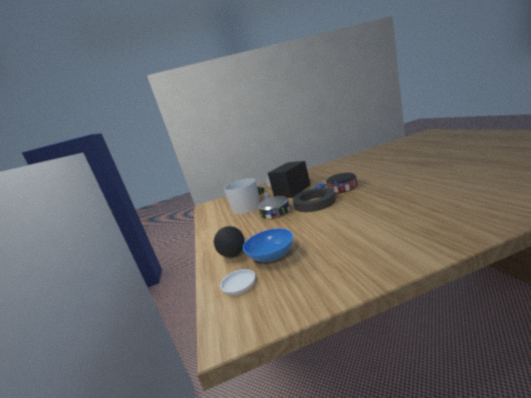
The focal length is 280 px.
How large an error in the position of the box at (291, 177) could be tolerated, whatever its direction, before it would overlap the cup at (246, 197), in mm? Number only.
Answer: 45
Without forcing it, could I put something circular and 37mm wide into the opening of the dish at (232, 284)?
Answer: yes
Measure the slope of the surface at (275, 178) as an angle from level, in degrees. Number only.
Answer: 90
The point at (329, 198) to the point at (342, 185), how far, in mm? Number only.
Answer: 84
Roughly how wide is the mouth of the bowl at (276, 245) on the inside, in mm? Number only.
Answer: 98
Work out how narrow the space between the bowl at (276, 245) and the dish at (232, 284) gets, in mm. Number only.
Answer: 22
